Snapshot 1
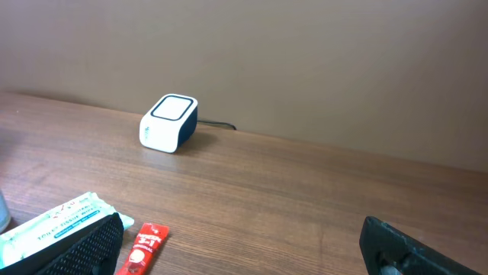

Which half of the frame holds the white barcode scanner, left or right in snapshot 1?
left

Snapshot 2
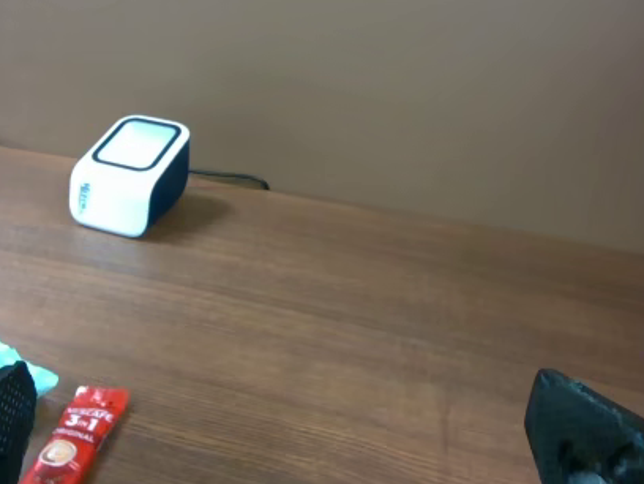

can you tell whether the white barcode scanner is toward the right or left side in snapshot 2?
left

